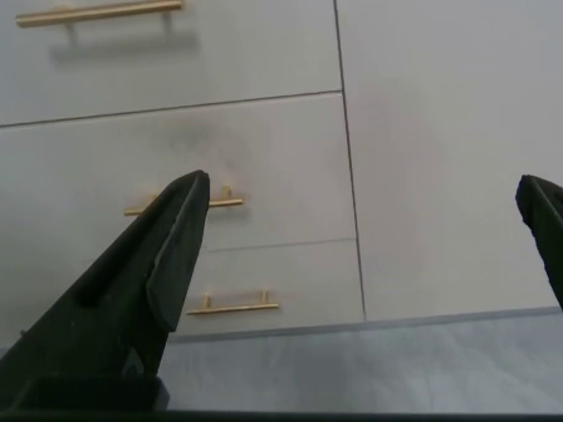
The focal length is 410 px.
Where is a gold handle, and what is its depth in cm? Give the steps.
Pixel: (163, 3)
Endpoints: (16, 20), (183, 0)
Apparent size = √((183 − 16)² + (20 − 0)²) = 168 px
Real size ≈ 14.6 cm
Depth = focal length × real size / apparent size = 410 × 14.6 / 168 = 35.6 cm
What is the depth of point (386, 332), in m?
0.814
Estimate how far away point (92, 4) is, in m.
0.366
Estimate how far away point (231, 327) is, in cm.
74.2
